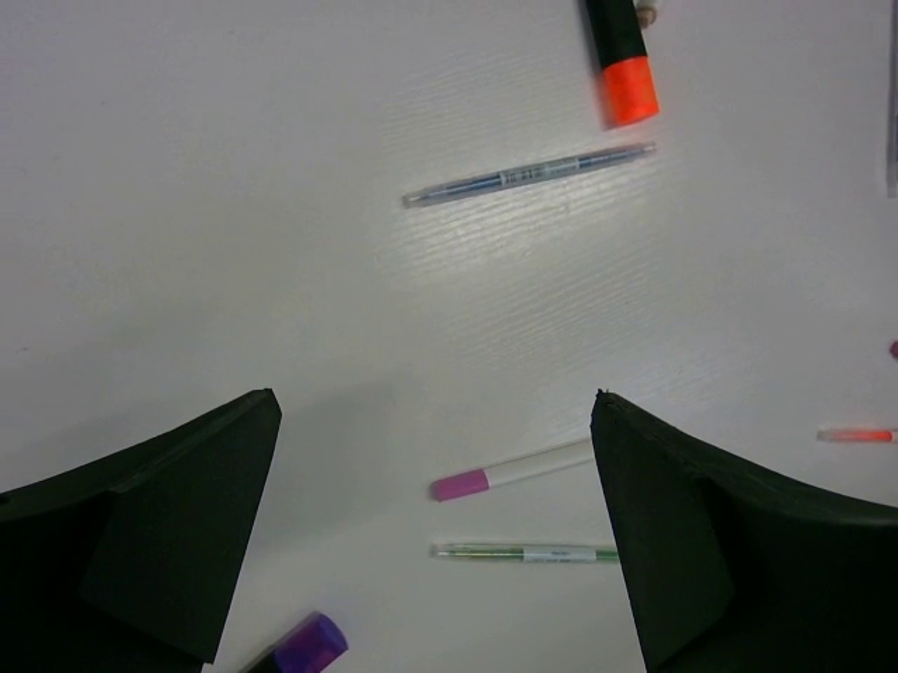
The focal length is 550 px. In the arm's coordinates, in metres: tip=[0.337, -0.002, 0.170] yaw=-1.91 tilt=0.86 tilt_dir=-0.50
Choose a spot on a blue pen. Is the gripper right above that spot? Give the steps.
Blue pen: at (566, 167)
Going straight down, the gripper lands at: (389, 362)
Gap right in the image ≈ 0.103 m
Gap up in the image ≈ 0.113 m
Image right, in the arm's axes = (cos(yaw), sin(yaw)) = (cos(-1.91), sin(-1.91)) = (-0.333, -0.943)
Image up, in the arm's axes = (-sin(yaw), cos(yaw)) = (0.943, -0.333)
Move = gap right × image right + gap up × image up = 0.103 × (-0.333, -0.943) + 0.113 × (0.943, -0.333) = (0.072, -0.135) m
Target = tip + move = (0.337, -0.002) + (0.072, -0.135) = (0.409, -0.137) m
Length of the move = √(0.072² + (-0.135)²) = 0.153 m
Lined up (within 0.02 m)? 0.153 ≥ 0.02, so no
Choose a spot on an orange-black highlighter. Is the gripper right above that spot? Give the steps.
Orange-black highlighter: at (627, 87)
Going straight down, the gripper lands at: (389, 362)
Gap right in the image ≈ 0.135 m
Gap up in the image ≈ 0.156 m
Image right, in the arm's axes = (cos(yaw), sin(yaw)) = (cos(-1.91), sin(-1.91)) = (-0.333, -0.943)
Image up, in the arm's axes = (-sin(yaw), cos(yaw)) = (0.943, -0.333)
Move = gap right × image right + gap up × image up = 0.135 × (-0.333, -0.943) + 0.156 × (0.943, -0.333) = (0.102, -0.179) m
Target = tip + move = (0.337, -0.002) + (0.102, -0.179) = (0.439, -0.181) m
Length of the move = √(0.102² + (-0.179)²) = 0.206 m
Lined up (within 0.02 m)? 0.206 ≥ 0.02, so no
